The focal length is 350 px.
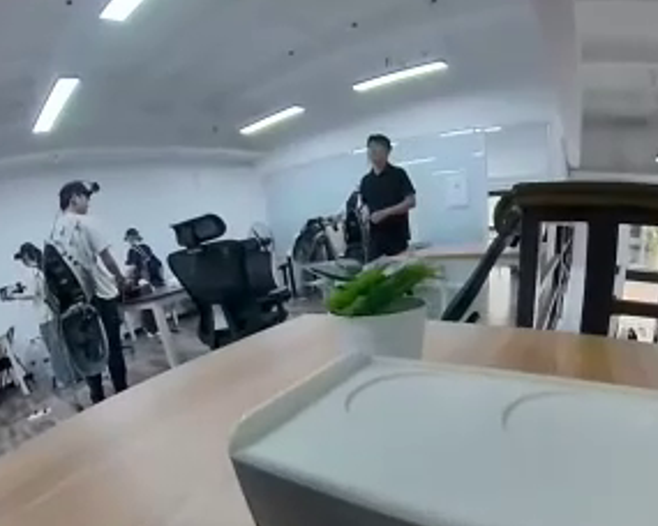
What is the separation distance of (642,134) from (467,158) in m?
3.240

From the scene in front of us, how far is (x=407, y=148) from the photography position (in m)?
5.355

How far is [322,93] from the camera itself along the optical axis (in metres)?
5.703

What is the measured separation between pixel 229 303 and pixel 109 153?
4262 mm

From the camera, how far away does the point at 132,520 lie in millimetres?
214

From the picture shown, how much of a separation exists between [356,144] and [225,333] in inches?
166.61

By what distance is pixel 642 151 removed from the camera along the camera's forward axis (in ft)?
15.597

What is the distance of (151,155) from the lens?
216.46 inches

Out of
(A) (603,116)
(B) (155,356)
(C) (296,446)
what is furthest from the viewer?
(A) (603,116)

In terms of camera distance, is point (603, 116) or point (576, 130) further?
point (603, 116)

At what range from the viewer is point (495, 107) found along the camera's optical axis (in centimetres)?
467.9

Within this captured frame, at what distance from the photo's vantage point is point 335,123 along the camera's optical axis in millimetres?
5775

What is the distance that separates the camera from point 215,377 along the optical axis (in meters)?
0.522

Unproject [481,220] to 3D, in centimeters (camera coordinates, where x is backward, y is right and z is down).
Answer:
(-492.4, 214.0, -70.9)

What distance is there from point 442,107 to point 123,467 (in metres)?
5.621

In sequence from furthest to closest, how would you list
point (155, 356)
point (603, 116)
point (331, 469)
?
point (603, 116) > point (155, 356) > point (331, 469)

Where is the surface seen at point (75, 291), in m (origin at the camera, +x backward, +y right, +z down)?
(-2.291, -1.761, 0.079)

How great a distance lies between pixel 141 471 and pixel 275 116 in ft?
20.509

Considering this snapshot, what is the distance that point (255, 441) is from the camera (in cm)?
17.8

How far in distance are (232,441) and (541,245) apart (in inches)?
29.33

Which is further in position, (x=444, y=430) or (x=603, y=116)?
(x=603, y=116)

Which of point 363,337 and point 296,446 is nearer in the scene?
point 296,446

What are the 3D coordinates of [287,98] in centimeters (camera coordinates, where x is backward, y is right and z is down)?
(-591.0, -69.5, -266.9)
